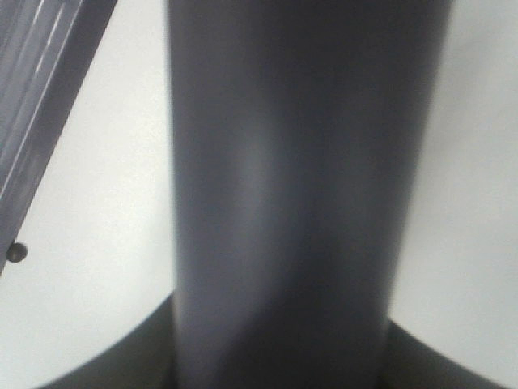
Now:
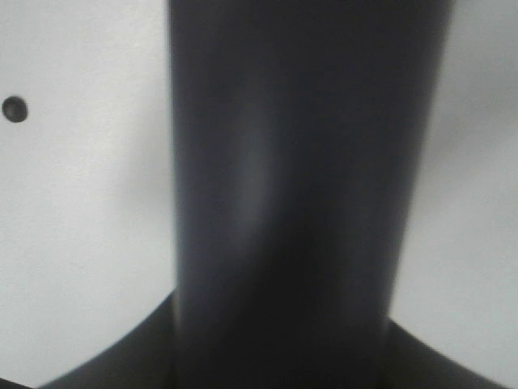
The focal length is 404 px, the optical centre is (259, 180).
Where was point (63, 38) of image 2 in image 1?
[22, 309]
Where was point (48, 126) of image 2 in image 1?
[11, 363]
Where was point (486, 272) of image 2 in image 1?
out of view
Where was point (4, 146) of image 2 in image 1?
out of view
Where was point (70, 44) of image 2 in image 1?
[26, 313]
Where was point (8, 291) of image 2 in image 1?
out of view
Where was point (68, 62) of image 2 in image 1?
[25, 323]
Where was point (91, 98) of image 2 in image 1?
[40, 344]
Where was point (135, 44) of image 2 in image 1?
[69, 311]
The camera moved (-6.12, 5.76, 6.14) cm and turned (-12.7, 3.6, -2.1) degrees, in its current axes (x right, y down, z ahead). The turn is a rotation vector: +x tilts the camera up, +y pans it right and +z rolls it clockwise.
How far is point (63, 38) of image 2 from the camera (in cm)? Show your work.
In image 1: (22, 309)
Lens distortion: small
Corrected for the turn = (22, 309) rotated by (12.7, -3.6, 2.1) degrees = (-5, 209)
Disparity in y = 209 - 38 = 171 px
Pixels from centre = 209 - 180 = 29 px
Depth = (focal length * move down - pixels from centre * move ahead) / disparity = (404 * 5.76 - 29 * 6.14) / 171 = (2327.04 - 178.06) / 171 = 2148.98 / 171 = 12.6 cm
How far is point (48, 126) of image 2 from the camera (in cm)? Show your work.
In image 1: (11, 363)
Lens distortion: small
Corrected for the turn = (11, 363) rotated by (12.7, -3.6, 2.1) degrees = (-11, 259)
Disparity in y = 259 - 126 = 133 px
Pixels from centre = 259 - 180 = 79 px
Depth = (focal length * move down - pixels from centre * move ahead) / disparity = (404 * 5.76 - 79 * 6.14) / 133 = (2327.04 - 485.06) / 133 = 1841.98 / 133 = 13.8 cm
